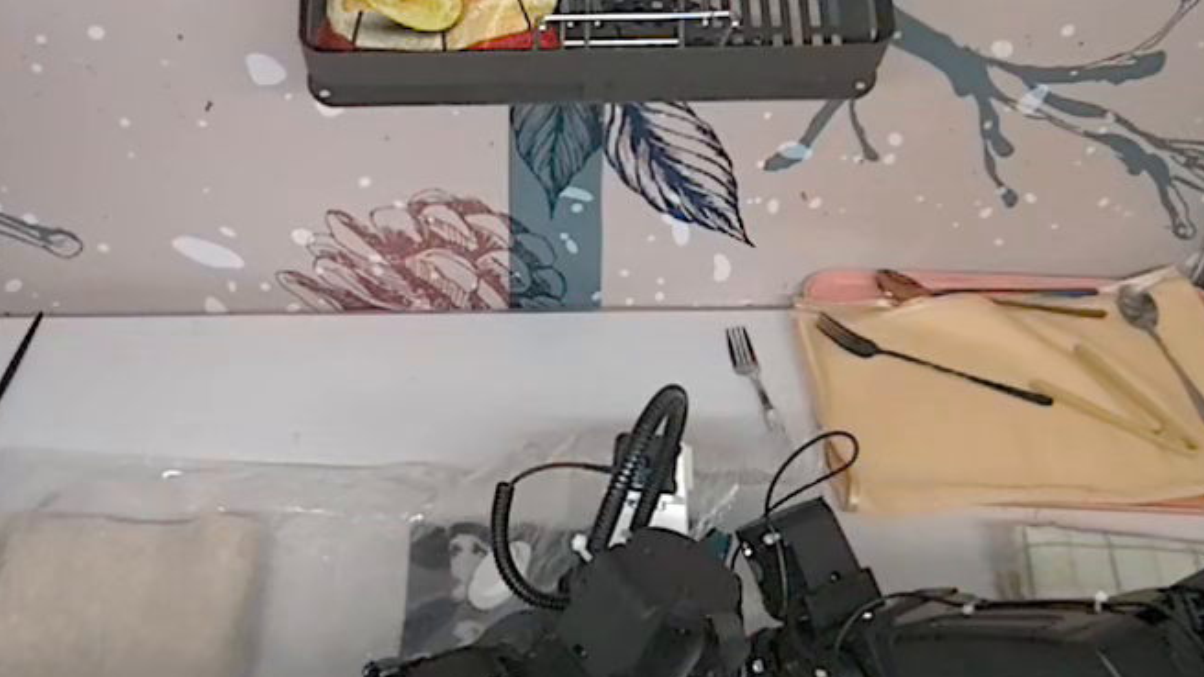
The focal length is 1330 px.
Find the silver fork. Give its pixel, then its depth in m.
(742, 353), 1.205 m
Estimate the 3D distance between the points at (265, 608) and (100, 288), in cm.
40.6
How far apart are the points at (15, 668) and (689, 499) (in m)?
0.53
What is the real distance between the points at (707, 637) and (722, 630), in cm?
0.9
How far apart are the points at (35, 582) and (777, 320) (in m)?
0.69
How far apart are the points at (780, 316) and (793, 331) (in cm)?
4.2
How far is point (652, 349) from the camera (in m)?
1.23
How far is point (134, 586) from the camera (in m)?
1.00
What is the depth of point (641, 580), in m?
0.60
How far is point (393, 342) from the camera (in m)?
1.25
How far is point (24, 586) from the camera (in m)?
1.01
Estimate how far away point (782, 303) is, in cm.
126.2
